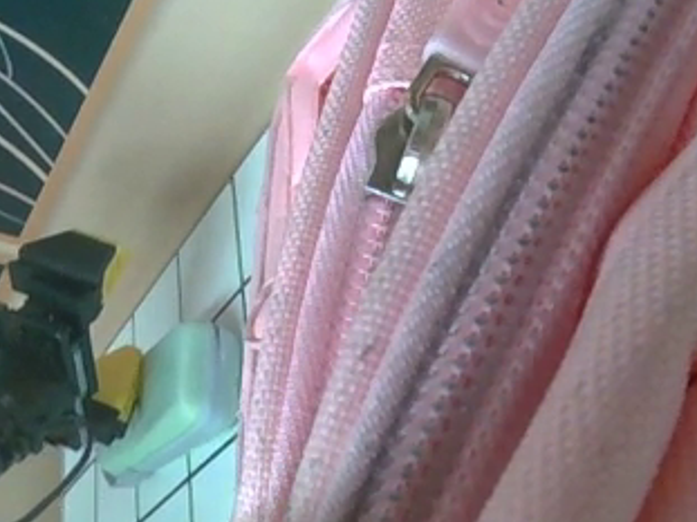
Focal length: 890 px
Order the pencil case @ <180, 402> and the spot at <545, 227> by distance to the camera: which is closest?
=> The spot at <545, 227>
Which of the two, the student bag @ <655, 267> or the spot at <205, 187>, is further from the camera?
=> The spot at <205, 187>
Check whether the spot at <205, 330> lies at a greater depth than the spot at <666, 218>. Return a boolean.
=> True
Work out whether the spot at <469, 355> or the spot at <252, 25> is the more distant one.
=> The spot at <252, 25>
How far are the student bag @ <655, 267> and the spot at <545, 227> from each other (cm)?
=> 1 cm
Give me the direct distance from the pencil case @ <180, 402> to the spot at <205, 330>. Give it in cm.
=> 6 cm
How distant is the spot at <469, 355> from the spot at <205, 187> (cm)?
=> 65 cm
